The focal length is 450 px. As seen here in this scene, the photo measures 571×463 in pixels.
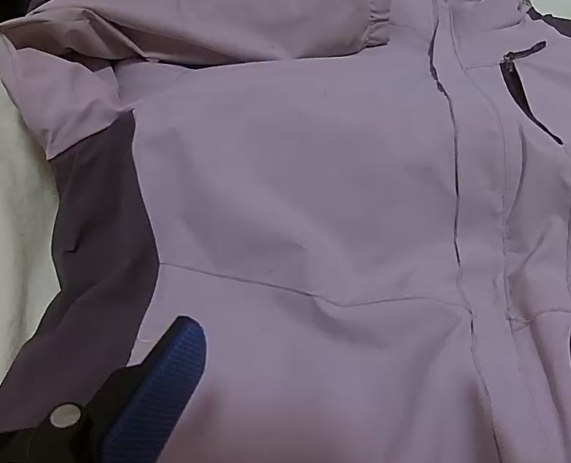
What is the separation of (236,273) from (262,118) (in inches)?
3.68

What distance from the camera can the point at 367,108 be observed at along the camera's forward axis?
0.259m

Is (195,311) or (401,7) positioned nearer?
(195,311)

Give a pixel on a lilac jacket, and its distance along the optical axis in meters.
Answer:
(350, 182), 0.238 meters

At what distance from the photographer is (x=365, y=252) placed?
22.6 cm

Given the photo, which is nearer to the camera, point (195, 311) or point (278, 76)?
point (195, 311)

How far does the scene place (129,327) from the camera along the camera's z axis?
0.233 m

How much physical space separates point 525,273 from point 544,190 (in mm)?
48

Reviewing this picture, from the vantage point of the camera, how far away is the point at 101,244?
10.42 inches

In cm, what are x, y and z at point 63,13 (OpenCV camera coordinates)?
(-17.7, -15.5, 28.0)

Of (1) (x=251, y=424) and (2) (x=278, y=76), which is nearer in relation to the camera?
(1) (x=251, y=424)

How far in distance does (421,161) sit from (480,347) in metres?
0.104

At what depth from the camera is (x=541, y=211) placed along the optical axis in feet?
0.695

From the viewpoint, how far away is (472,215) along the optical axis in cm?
22.4

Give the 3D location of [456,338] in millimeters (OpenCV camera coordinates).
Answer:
(77, 51, 194)

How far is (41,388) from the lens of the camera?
0.218 meters

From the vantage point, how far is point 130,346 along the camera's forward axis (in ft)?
0.738
